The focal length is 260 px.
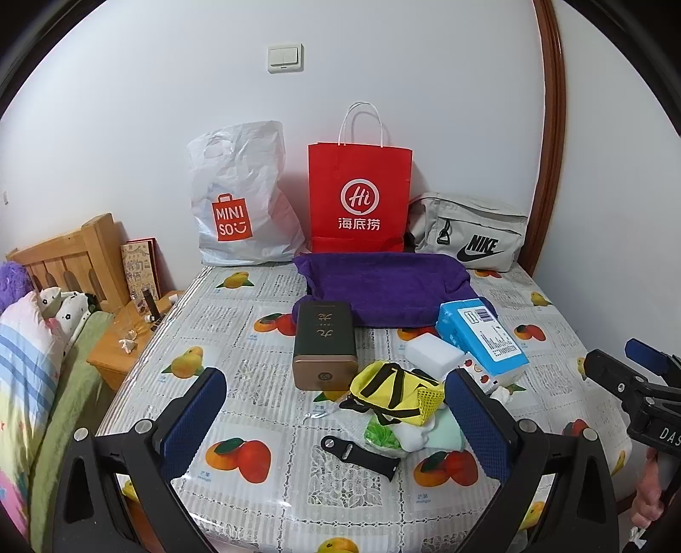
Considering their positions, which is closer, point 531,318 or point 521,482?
point 521,482

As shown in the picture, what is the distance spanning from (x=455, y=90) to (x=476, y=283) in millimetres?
529

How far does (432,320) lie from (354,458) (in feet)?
0.879

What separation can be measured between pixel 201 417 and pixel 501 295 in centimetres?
63.7

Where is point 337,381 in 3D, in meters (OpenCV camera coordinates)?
(0.002, 0.111, 0.326)

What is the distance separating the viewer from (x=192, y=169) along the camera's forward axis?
46.8cm

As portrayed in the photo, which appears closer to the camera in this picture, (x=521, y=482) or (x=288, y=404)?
(x=521, y=482)

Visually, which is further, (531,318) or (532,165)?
(532,165)

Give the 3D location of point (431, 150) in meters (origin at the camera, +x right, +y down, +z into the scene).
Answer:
(0.256, -0.389, 0.593)

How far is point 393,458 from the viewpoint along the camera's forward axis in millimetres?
251

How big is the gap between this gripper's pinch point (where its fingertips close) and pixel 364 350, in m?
0.280

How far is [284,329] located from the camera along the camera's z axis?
1.413ft

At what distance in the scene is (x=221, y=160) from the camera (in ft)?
1.420

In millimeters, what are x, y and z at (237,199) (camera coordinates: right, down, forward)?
(-198, -193, 474)

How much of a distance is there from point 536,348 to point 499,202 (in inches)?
17.65

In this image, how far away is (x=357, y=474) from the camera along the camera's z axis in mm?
240

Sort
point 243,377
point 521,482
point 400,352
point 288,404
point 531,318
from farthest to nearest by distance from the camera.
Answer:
point 531,318 > point 400,352 > point 243,377 > point 288,404 > point 521,482

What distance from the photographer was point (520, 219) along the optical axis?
57.0 cm

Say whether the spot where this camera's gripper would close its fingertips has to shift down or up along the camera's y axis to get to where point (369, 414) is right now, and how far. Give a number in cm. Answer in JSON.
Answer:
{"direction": "down", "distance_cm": 10.6}

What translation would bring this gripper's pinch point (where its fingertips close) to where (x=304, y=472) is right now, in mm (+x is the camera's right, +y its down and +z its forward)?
(-34, 160, 108)

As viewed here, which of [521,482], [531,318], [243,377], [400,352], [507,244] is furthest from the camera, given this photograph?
[507,244]

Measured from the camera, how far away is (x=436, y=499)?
0.207 meters

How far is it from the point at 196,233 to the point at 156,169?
0.258m

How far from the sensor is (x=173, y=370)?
339 millimetres

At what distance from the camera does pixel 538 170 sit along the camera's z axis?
585 mm

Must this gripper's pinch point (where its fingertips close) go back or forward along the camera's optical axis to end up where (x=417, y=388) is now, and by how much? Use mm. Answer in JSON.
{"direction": "forward", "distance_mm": 126}

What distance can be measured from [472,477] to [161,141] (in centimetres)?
100.9
